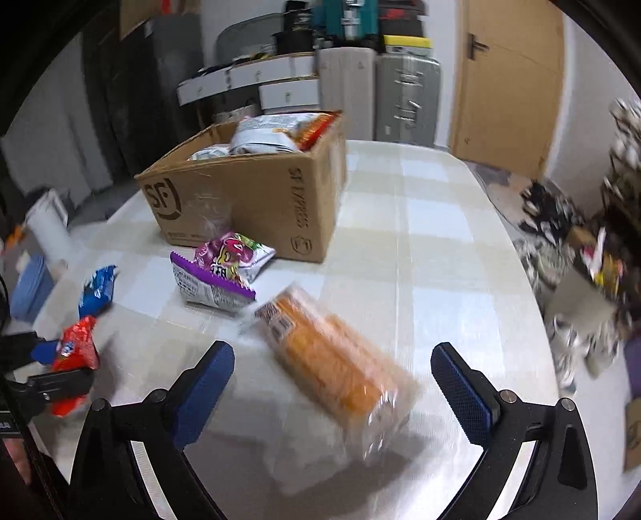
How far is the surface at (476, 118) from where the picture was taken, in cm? Looks like 155.6cm.
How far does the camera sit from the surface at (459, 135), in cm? The surface at (459, 135) sits about 172.2cm away.
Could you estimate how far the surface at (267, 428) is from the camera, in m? Its depth is about 0.142m.
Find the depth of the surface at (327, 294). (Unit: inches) Approximately 8.7in.
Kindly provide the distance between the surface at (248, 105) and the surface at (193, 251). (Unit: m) roughly 1.758m
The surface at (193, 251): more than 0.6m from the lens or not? no
